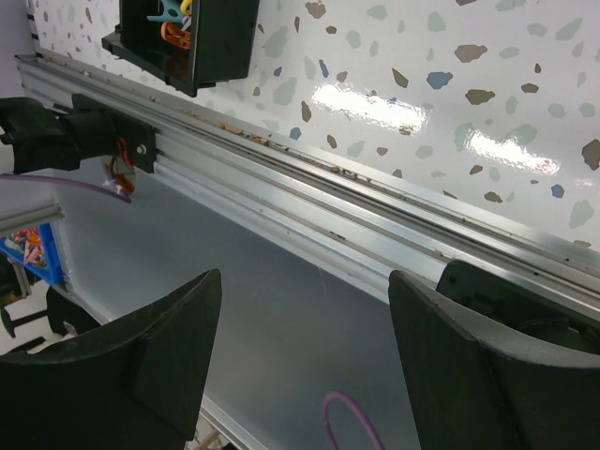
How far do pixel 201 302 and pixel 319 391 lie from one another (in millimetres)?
425

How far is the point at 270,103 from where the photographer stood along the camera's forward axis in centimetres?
37.3

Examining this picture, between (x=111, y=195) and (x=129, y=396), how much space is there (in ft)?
2.04

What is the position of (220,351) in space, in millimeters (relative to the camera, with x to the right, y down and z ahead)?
(-144, 200, 612)

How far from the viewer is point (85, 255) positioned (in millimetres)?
814

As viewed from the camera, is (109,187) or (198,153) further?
(109,187)

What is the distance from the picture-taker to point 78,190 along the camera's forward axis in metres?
0.71

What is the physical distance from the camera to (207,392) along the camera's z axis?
2.305ft

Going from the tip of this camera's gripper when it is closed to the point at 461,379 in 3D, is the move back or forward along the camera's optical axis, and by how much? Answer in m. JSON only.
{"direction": "back", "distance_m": 0.069}

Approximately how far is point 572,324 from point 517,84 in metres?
0.18

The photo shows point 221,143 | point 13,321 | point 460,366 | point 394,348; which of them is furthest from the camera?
point 13,321

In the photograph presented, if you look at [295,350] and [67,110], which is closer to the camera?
[295,350]

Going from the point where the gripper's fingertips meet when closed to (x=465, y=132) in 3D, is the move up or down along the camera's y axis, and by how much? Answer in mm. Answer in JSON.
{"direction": "up", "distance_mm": 92}

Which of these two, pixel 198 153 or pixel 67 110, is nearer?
pixel 198 153

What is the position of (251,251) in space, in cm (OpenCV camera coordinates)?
(-7.1, 2.7, 47.0)

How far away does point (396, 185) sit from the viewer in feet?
1.06

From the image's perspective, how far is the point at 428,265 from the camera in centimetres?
33.3

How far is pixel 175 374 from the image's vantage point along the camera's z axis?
0.10 m

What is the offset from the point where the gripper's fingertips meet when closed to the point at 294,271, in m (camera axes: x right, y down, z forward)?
(-0.014, 0.030, 0.288)

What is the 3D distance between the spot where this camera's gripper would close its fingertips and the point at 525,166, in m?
0.20

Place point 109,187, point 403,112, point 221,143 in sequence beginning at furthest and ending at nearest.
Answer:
point 109,187
point 221,143
point 403,112

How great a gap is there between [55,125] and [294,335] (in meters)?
0.40

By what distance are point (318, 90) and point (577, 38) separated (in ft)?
0.63

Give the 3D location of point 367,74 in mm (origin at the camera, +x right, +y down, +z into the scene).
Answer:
(49, -130, 305)

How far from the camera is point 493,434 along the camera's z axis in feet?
0.22

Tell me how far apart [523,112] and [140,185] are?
518mm

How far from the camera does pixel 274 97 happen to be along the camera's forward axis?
368mm
